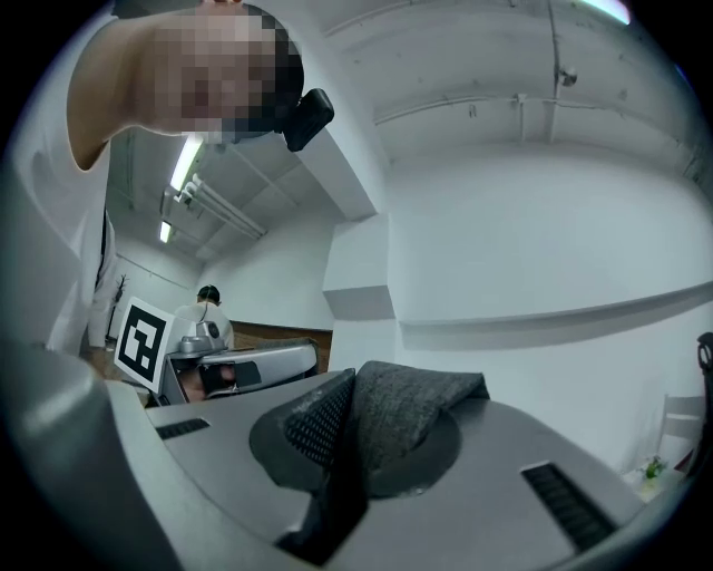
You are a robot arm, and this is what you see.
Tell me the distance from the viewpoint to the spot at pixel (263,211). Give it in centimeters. Maybe 232.4 centimeters.
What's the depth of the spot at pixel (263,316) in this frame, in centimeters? It's about 158.7 centimeters away.
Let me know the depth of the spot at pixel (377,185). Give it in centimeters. That's 109.1 centimeters.
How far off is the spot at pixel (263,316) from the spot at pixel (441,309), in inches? It comes to 63.2 inches.
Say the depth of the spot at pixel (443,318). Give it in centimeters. 77.2 centimeters.
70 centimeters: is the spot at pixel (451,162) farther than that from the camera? yes
